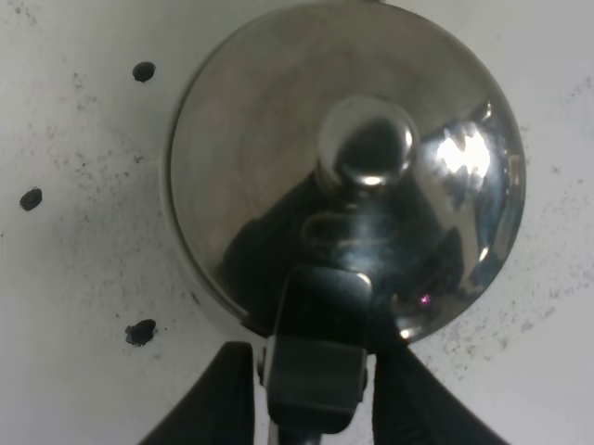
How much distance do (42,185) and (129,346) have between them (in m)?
0.07

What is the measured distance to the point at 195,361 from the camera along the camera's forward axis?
22.2cm

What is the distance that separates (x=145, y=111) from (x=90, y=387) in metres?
0.11

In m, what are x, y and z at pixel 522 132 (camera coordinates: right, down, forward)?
(0.088, -0.037, 0.225)

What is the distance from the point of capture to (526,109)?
0.23 m

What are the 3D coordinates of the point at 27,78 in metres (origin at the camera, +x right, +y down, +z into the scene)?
(-0.114, -0.061, 0.236)

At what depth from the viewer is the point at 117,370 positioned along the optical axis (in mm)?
224

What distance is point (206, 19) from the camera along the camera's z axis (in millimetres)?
235

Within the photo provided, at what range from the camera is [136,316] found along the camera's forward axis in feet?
0.74

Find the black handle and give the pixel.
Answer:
[317, 333]

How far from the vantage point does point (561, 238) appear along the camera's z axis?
221mm

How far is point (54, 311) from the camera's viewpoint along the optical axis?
0.744 ft

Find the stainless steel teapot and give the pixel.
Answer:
(279, 157)

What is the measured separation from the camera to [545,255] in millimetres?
221

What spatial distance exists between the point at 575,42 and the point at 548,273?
0.09 metres

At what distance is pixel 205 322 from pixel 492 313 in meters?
0.11
